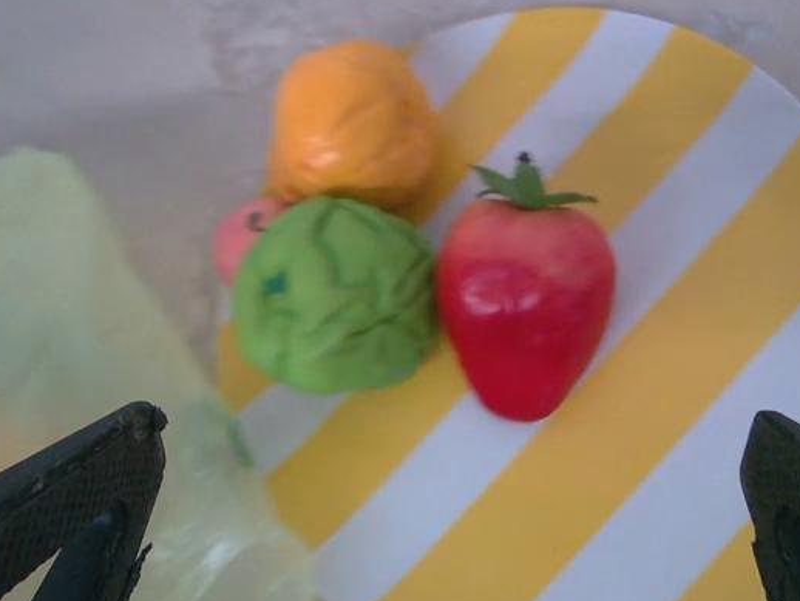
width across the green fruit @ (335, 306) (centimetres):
6.7
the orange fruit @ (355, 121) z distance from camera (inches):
8.4
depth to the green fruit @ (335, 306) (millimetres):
186
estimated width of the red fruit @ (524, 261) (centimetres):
5.8
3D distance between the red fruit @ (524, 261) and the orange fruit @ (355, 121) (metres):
0.079
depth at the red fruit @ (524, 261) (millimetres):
185
